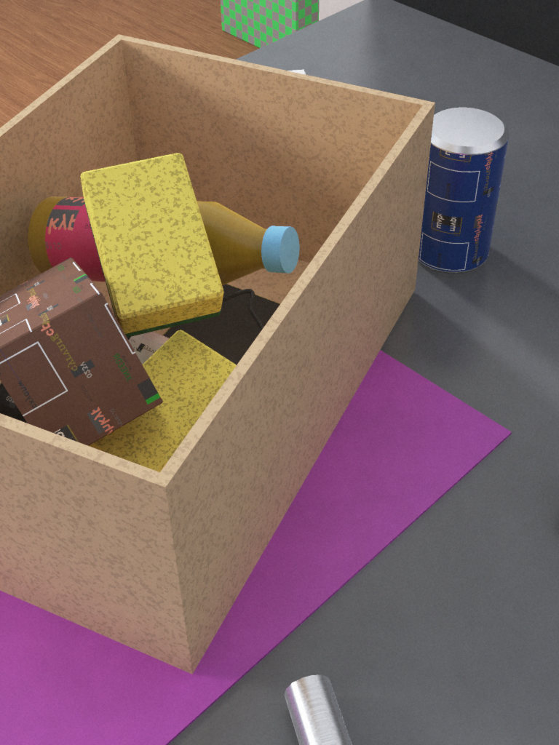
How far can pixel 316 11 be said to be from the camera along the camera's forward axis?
8.361 ft

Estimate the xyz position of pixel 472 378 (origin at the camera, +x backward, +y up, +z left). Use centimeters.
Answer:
(-74.8, -0.5, -14.5)

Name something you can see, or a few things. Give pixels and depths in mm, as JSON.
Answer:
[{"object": "box", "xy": [70, 357], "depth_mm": 531}]

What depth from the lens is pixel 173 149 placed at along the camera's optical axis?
32.49 inches

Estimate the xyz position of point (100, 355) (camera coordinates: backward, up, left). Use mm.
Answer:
(-536, 9, 96)

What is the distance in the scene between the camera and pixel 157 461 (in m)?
0.58

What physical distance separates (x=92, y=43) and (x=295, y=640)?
241.3cm

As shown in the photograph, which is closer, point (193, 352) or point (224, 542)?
point (224, 542)

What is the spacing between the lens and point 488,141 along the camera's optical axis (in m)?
0.76

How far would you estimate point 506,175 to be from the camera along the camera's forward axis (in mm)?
941

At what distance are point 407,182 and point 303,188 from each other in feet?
0.40

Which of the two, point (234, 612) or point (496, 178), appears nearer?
point (234, 612)

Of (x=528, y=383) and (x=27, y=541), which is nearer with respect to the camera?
(x=27, y=541)

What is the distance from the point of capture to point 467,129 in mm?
769

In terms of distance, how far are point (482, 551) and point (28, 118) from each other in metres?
0.43

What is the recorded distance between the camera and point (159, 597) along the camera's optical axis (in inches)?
20.89

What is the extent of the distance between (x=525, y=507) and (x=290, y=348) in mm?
211

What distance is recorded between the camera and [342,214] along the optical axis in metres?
0.79
